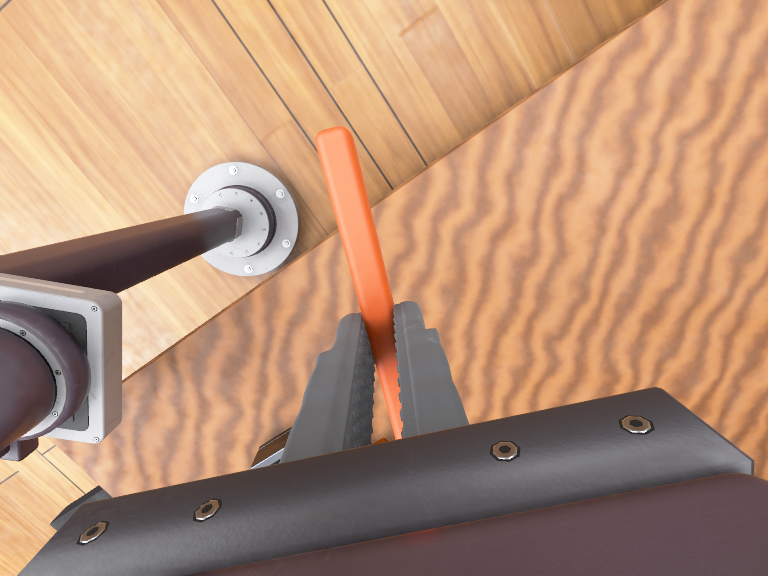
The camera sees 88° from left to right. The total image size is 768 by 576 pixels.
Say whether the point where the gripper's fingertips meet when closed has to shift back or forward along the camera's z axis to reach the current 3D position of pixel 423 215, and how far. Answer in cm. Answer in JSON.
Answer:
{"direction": "forward", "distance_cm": 26.0}

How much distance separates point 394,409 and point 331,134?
0.12m

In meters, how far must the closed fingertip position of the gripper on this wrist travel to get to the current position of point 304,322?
0.31

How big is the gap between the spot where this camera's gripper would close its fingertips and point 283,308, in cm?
31.3

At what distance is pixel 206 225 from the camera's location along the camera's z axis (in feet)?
3.12

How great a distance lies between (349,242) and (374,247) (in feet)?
0.03

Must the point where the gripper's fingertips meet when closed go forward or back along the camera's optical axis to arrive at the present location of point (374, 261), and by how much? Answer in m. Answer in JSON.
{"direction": "back", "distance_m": 0.020}

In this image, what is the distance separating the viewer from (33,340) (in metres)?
0.34

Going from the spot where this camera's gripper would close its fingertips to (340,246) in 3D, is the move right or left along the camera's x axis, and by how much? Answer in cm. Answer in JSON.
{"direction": "left", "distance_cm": 4.9}

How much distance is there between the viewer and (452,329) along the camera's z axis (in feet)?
1.59

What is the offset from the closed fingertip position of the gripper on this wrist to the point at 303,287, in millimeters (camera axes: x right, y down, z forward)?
(-94, -21, 283)

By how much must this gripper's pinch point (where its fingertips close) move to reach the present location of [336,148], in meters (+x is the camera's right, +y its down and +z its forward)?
(-0.018, -0.073, -0.033)

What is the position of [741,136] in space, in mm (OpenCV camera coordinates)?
(380, -161, 424)

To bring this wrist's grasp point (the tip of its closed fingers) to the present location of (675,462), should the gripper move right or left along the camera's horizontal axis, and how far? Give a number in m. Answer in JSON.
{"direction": "right", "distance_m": 0.040}

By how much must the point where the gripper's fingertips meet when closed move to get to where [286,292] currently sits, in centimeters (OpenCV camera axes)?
(-11.4, -1.5, 28.4)

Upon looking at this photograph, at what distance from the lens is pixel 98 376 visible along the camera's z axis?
1.226ft

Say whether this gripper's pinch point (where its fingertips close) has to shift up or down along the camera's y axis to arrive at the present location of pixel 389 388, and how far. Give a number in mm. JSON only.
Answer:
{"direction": "down", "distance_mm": 25}

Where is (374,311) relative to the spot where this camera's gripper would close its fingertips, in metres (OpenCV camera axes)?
(-0.004, -0.010, -0.014)

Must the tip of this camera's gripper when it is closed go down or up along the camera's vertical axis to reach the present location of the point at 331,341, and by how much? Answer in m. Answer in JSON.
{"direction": "down", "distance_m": 0.045}
